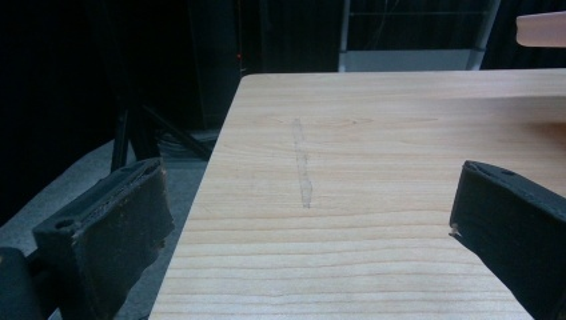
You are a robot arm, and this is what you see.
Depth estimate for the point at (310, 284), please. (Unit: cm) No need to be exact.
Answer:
~15cm
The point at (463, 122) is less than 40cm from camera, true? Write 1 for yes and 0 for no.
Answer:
1
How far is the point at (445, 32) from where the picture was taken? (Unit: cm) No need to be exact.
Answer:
~117cm
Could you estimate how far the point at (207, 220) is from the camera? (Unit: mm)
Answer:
~187mm
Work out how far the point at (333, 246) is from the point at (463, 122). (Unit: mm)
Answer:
~223mm
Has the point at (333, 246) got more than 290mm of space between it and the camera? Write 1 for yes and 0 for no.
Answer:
0
